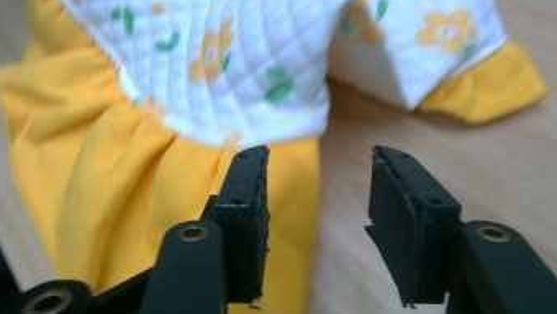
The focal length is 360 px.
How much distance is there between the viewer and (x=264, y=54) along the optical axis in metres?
0.139

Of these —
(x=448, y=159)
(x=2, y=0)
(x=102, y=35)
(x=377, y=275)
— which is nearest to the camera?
(x=377, y=275)

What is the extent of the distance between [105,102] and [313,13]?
0.116m

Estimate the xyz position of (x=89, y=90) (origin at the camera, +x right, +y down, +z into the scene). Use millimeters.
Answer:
(-97, -34, 185)

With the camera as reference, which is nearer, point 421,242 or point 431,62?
point 421,242

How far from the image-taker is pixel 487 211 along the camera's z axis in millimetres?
144

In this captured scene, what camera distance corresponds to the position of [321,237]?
148 millimetres

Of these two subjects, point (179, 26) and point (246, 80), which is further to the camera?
point (179, 26)

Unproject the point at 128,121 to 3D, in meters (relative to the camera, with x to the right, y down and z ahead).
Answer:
(-0.068, -0.016, 0.163)

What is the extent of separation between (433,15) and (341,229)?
11.9 cm

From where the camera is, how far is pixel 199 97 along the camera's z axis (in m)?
0.155

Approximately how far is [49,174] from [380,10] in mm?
188

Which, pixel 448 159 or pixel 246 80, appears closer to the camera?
pixel 246 80

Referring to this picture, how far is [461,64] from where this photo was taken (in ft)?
0.561

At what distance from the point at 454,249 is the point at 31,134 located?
20.1 centimetres

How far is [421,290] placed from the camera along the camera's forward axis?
73mm

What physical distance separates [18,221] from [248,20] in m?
0.143

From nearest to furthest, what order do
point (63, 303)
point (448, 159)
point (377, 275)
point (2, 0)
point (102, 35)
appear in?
point (63, 303) → point (377, 275) → point (448, 159) → point (102, 35) → point (2, 0)

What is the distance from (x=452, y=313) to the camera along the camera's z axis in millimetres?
69

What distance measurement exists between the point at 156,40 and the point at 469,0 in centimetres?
16.1

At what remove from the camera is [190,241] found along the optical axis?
67 mm

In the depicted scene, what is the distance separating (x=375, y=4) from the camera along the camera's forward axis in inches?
7.47

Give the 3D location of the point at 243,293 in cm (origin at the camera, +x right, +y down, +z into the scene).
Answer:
(-0.7, 2.9, 7.5)
